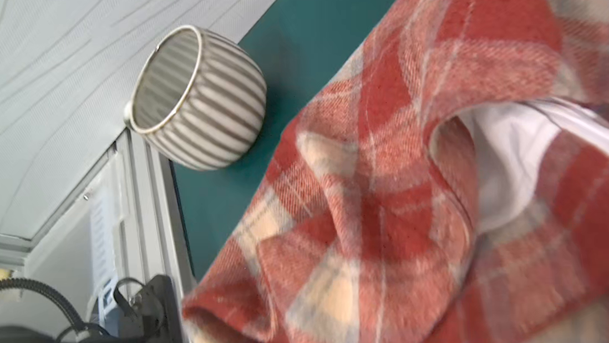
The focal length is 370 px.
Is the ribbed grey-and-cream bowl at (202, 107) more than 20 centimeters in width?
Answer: no
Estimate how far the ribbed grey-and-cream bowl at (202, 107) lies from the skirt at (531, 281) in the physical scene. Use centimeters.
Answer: The distance from the skirt at (531, 281) to the ribbed grey-and-cream bowl at (202, 107) is 23.1 centimeters.
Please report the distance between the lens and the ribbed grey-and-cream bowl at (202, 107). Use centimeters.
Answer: From the lens, the ribbed grey-and-cream bowl at (202, 107) is about 27.3 centimeters away.
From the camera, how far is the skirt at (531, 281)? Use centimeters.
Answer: Along the camera's viewing axis, the skirt at (531, 281) is 15.6 centimeters out.
